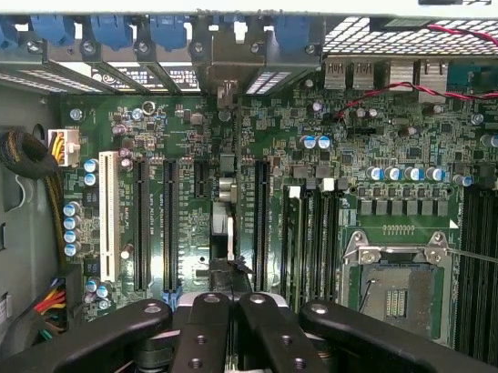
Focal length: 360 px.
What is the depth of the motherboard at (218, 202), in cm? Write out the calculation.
True size ≈ 27.7 cm
Edge pixels: (63, 191), (464, 220)
Size in the image = √((464 − 63)² + (220 − 191)²) = 402 px
Distance from the camera = focal length × true size / size in the image = 360 × 27.7 / 402 = 24.8 cm
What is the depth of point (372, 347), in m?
0.087
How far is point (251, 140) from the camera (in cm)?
24.3
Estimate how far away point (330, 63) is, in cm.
21.9
